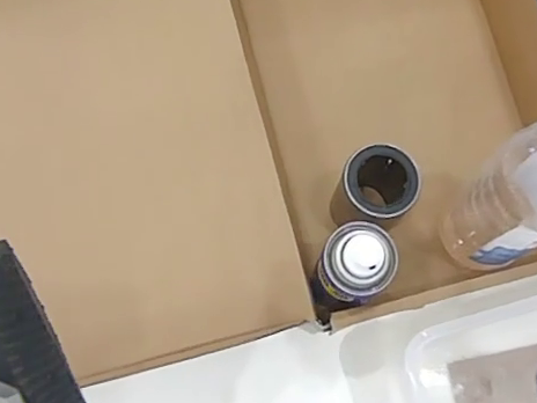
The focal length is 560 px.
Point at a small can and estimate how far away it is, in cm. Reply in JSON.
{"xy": [354, 271], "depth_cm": 31.5}
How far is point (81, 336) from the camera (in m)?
0.354
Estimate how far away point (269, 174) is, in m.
0.359
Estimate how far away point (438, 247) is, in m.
0.426
